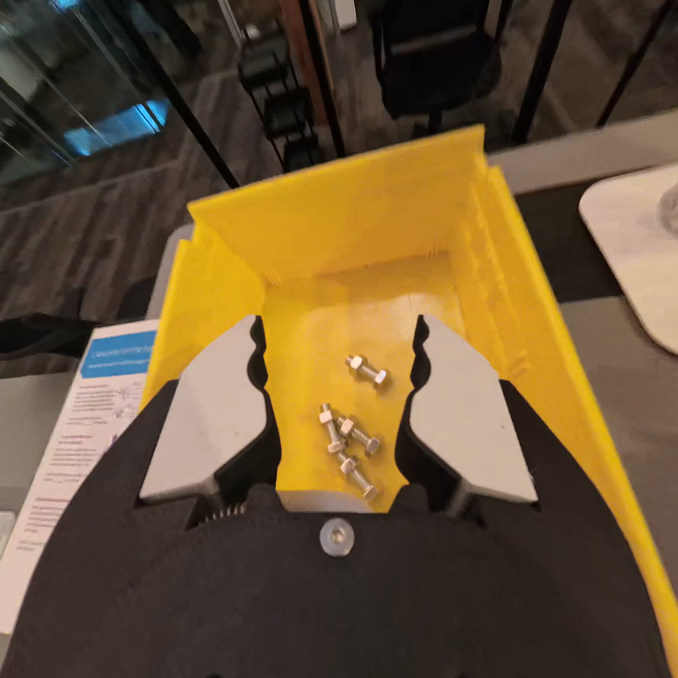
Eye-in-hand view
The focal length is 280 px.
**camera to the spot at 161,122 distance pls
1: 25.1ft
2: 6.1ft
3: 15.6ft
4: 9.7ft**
4

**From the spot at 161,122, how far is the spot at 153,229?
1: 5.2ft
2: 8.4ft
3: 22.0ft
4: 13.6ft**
1

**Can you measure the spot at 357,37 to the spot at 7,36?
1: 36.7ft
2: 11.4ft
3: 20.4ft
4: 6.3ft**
2

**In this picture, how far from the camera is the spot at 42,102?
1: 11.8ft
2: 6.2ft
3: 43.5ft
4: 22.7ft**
1

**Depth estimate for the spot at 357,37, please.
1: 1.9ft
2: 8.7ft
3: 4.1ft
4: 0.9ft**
2

